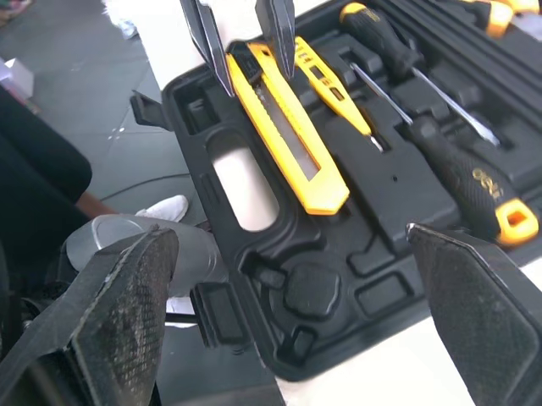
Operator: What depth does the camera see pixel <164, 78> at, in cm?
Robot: 30.0 cm
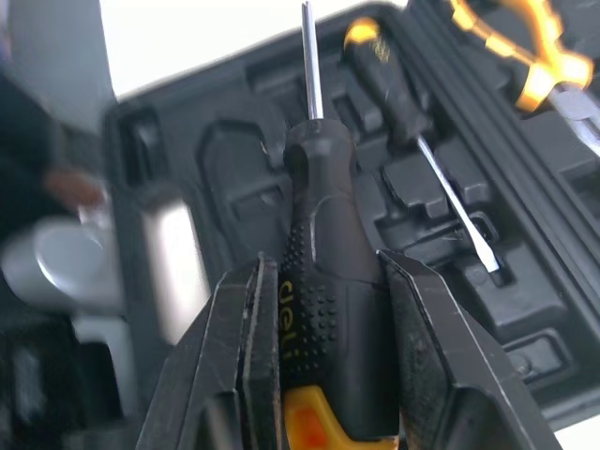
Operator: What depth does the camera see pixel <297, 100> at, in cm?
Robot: 21.6 cm
